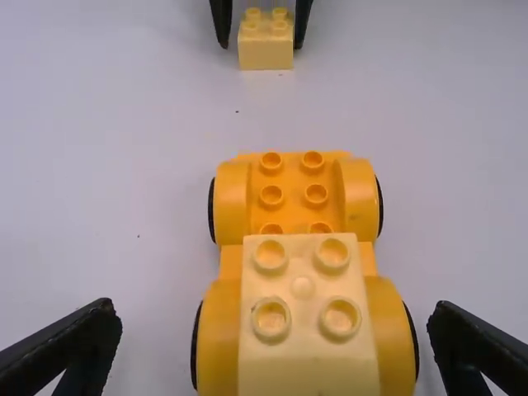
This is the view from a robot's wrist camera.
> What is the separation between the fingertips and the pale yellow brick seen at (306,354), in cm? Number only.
2.3
